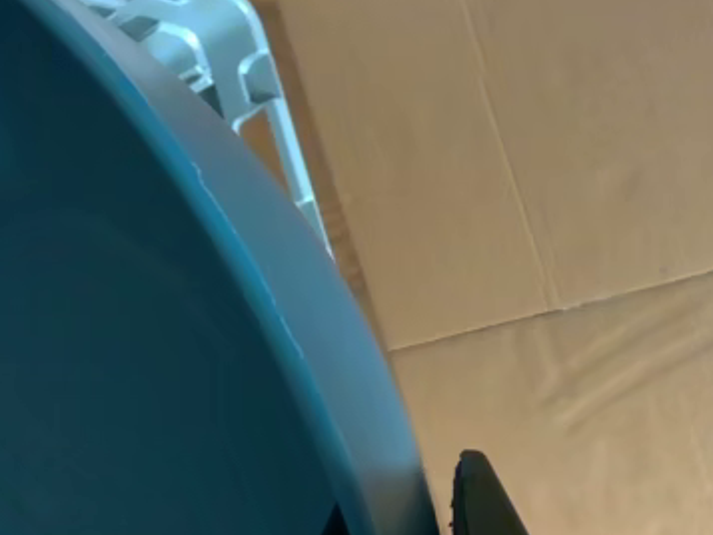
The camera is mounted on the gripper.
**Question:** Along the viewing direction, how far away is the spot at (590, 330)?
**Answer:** Approximately 512 mm.

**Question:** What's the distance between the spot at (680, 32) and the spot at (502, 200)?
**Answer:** Straight line: 183 mm.

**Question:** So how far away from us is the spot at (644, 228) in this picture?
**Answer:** Roughly 477 mm.

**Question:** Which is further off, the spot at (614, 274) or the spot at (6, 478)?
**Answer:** The spot at (614, 274), by depth.

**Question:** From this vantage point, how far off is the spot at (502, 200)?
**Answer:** It's 535 mm away.

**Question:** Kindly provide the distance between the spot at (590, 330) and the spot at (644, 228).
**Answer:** The distance is about 94 mm.

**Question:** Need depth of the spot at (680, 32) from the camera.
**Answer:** 443 mm from the camera.

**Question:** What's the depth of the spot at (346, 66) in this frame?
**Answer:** 593 mm or so.

